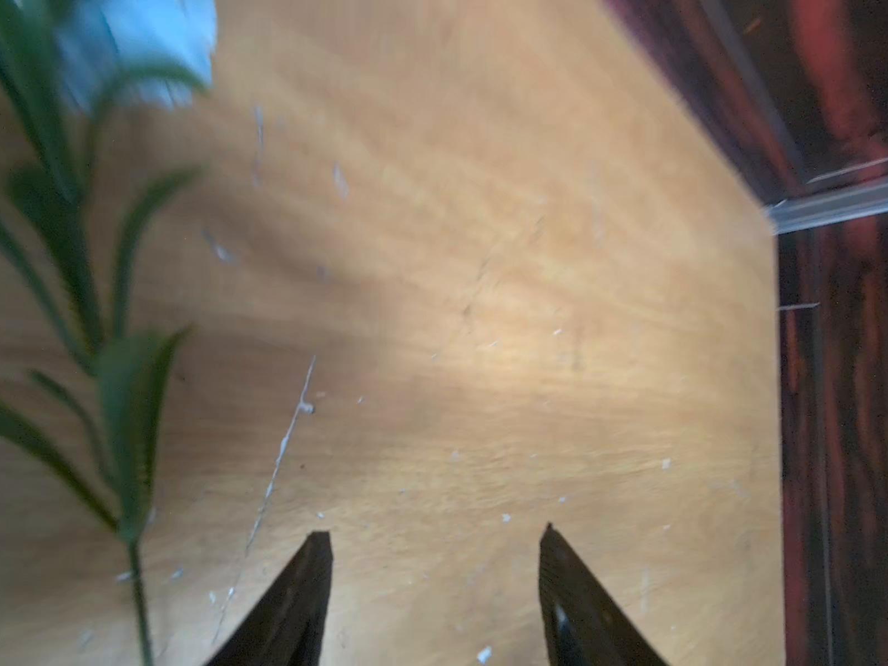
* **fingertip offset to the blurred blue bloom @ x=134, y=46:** left by 8.2 cm / up by 10.9 cm / forward by 6.5 cm
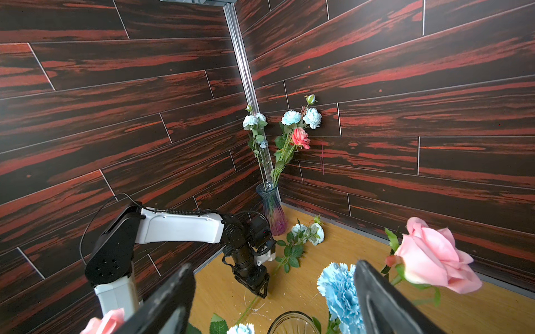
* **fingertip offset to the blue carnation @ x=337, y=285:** right by 7.5 cm / down by 12.2 cm / forward by 7.2 cm
